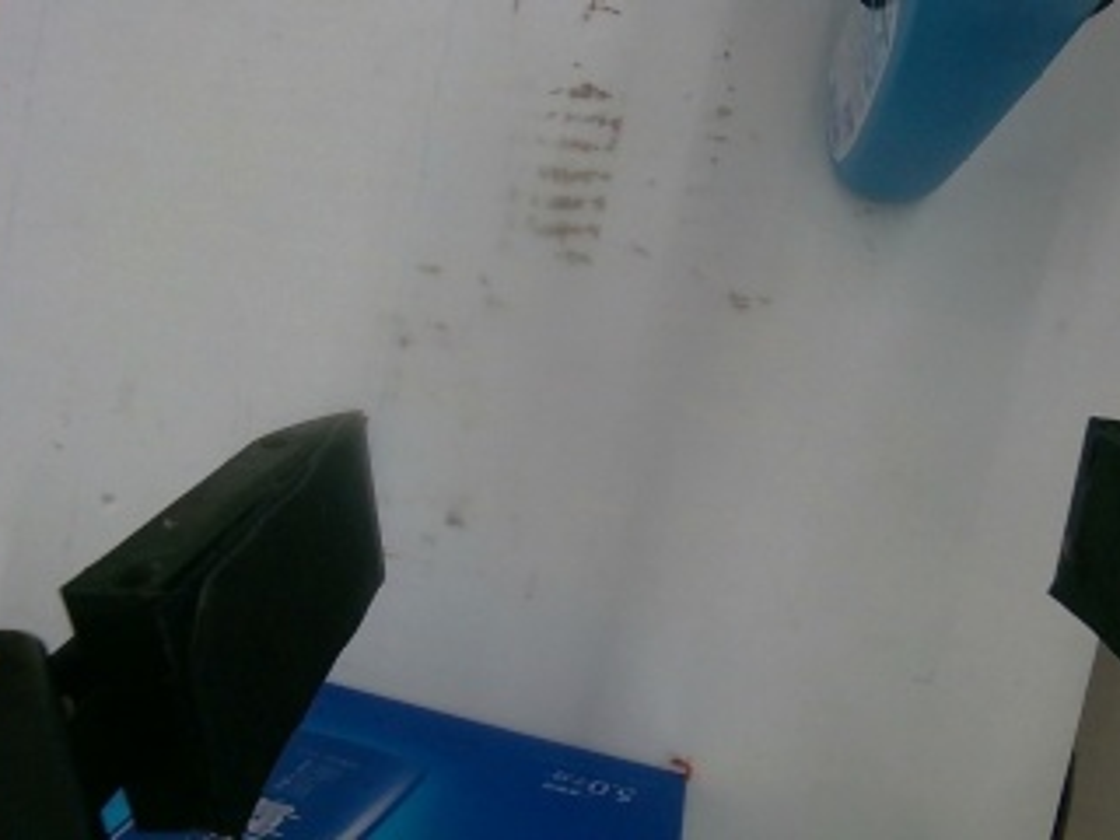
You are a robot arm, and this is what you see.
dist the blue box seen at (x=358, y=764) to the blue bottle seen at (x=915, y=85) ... 27.6 cm.
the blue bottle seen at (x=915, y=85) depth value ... 20.2 cm.
